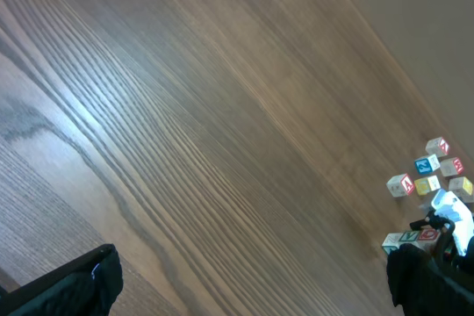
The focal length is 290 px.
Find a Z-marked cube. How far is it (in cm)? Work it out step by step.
Location: (400, 183)
Endpoints: (390, 191), (411, 180)
Apparent size = √((411 - 390)² + (191 - 180)²) = 24 px
Actual size ≈ 4.1 cm
Depth = focal length · actual size / apparent size = 290 · 4.1 / 24 = 49.5 cm
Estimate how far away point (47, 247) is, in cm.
27.6
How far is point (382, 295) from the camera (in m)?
0.452
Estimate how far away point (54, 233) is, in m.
0.282
